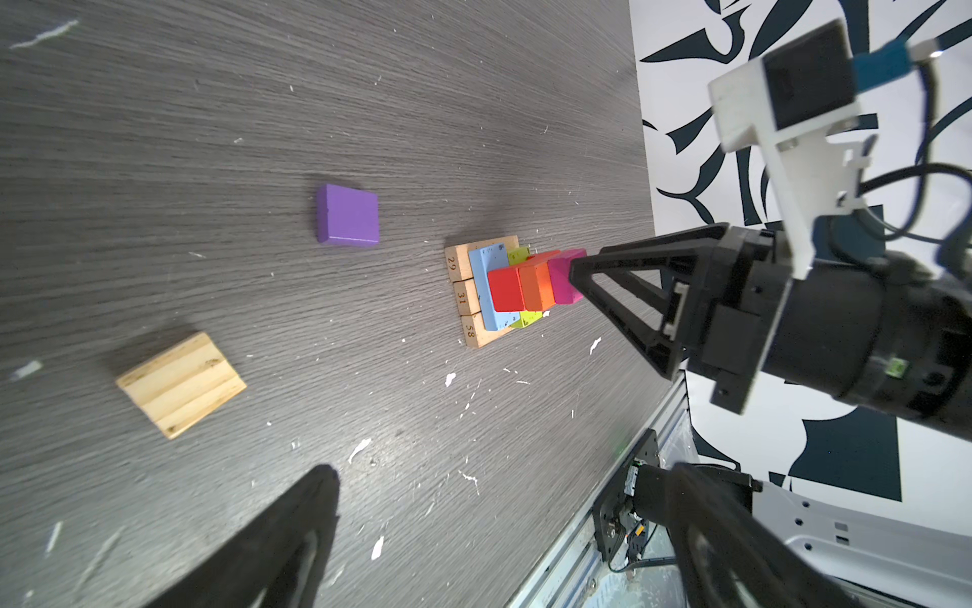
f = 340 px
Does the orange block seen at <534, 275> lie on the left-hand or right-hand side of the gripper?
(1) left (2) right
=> 2
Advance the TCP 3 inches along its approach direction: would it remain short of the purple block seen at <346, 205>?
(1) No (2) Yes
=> 2
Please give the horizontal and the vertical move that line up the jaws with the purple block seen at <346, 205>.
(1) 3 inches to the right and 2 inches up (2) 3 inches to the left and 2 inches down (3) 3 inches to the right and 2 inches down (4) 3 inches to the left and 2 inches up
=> 4
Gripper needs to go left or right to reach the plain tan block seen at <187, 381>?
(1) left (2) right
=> 1
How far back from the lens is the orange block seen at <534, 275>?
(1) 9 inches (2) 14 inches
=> 1
